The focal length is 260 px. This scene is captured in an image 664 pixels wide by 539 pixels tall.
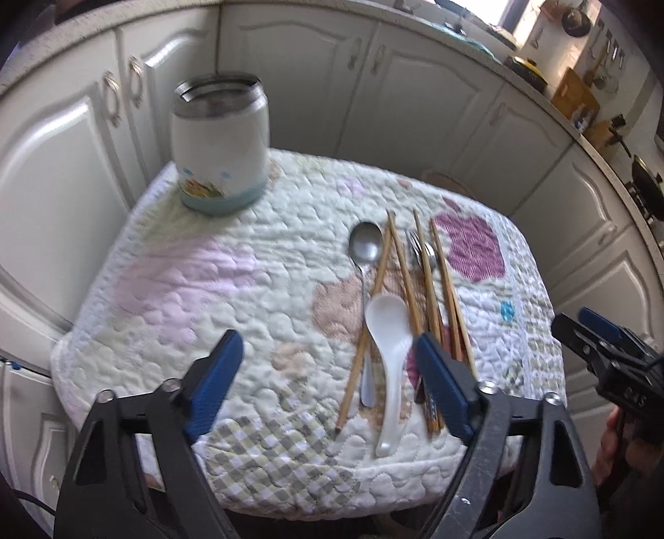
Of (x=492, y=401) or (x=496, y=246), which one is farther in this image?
(x=496, y=246)

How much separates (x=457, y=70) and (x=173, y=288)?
0.901 m

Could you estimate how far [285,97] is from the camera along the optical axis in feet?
2.258

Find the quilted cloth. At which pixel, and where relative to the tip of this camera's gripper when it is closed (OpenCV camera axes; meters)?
(207, 290), offset (-0.105, -0.018, 0.075)

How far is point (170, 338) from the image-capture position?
0.176 metres

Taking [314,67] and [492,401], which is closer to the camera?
[492,401]

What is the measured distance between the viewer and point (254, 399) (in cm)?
17.0

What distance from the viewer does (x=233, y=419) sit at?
0.520ft

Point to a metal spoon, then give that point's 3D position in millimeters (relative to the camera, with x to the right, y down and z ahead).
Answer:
(365, 245), at (38, -27, 260)

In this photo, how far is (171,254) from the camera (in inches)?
8.38

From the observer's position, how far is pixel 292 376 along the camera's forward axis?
186mm

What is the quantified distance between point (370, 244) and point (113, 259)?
0.271m

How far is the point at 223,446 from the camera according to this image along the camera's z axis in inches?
5.68

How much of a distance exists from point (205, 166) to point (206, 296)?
11.5cm

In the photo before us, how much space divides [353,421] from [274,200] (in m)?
0.235

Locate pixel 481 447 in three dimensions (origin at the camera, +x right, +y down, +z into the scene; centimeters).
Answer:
(4.0, 4.6, 4.6)

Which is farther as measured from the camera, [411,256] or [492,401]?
[411,256]

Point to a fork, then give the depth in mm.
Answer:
[413,245], 285 mm

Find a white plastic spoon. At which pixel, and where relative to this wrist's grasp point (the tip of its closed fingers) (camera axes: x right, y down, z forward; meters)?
(388, 327), offset (0.054, 0.015, 0.091)

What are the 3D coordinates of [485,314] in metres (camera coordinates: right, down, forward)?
(0.186, 0.051, 0.259)

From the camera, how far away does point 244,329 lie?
0.197 metres
